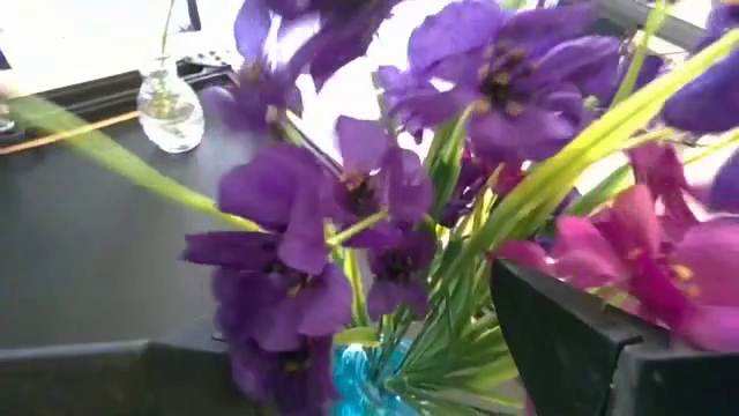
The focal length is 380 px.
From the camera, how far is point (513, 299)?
0.091m

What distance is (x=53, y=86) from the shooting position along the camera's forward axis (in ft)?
1.711

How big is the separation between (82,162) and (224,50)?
0.994ft

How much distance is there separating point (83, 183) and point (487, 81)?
0.512 meters

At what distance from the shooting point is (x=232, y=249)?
80 mm

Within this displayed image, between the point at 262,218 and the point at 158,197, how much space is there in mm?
442

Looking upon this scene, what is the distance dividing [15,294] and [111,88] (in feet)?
1.055

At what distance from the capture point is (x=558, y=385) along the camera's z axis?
0.245ft

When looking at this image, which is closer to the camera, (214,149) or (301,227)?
(301,227)

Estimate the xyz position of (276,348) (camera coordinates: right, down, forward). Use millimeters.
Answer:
(-19, 27, 72)

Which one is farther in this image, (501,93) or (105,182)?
(105,182)

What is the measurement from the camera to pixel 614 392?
60 mm

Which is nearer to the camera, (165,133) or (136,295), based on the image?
(136,295)

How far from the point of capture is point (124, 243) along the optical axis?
0.405 metres

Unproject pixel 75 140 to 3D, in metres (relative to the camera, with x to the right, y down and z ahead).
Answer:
(-0.397, -0.090, 0.490)

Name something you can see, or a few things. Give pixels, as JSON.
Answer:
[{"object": "purple blooms", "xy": [381, 231]}]

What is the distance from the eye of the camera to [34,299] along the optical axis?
13.83 inches

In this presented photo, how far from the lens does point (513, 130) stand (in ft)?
0.364
